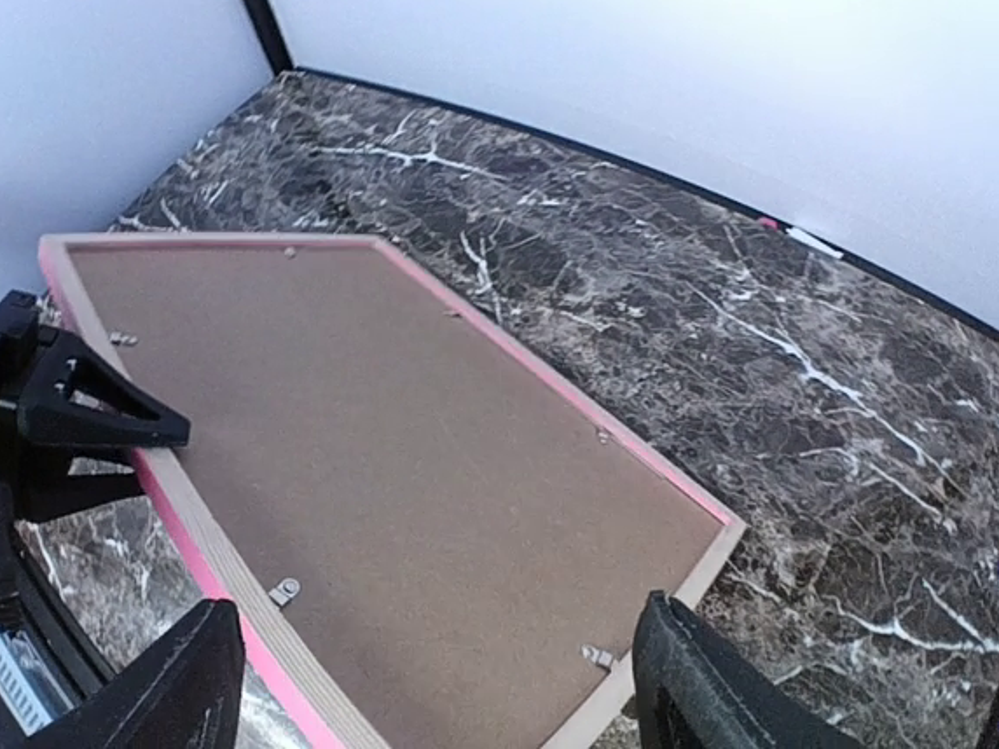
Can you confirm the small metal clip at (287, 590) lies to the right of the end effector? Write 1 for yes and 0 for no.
0
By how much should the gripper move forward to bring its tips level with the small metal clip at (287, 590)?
Around 87 millimetres forward.
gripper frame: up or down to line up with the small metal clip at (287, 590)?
It's down.
